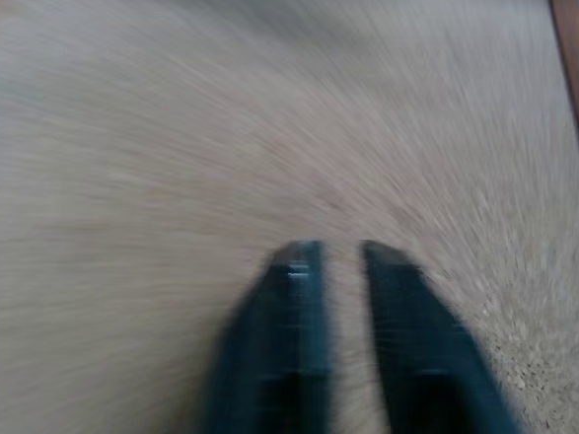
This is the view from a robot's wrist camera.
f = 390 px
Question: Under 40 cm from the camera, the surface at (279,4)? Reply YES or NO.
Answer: YES

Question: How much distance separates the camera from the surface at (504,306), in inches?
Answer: 5.0 in

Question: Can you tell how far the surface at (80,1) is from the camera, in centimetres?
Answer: 18.6 cm

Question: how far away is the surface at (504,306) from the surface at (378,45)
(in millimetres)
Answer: 130 mm

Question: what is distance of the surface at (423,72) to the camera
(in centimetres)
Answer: 17.9 cm

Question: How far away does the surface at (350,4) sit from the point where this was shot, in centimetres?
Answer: 20.0 cm

